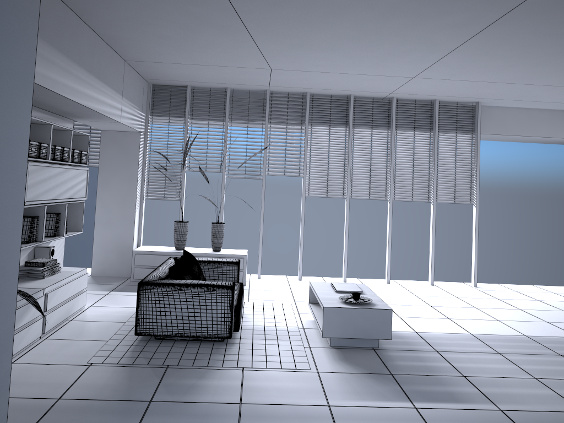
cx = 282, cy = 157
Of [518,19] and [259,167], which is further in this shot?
[259,167]

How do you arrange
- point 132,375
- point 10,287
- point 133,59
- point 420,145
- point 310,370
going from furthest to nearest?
point 420,145
point 133,59
point 310,370
point 132,375
point 10,287

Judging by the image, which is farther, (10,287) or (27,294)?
(27,294)

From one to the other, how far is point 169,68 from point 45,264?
3.11 m

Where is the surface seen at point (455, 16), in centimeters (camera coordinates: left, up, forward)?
(-154, 125, 430)

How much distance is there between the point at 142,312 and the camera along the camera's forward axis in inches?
174

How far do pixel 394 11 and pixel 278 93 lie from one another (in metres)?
4.09

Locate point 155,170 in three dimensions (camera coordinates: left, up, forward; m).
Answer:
(2.05, -0.21, 7.88)

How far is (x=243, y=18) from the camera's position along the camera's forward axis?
4606 millimetres

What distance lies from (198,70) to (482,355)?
4.88 meters

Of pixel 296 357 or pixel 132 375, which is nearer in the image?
pixel 132 375

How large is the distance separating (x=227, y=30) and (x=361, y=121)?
12.2 ft

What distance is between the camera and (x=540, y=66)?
19.0 ft

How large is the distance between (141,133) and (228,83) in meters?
1.56

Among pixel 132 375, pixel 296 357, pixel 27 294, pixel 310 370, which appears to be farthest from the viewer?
pixel 296 357

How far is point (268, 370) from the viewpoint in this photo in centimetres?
390

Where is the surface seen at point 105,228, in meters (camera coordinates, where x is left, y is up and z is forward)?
(2.69, -1.09, 7.40)

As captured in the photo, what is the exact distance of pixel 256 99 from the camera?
8.24m

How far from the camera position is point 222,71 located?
269 inches

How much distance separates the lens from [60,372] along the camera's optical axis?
368cm

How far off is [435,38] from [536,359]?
321 centimetres

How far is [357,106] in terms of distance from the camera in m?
8.12

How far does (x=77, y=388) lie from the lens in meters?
3.41
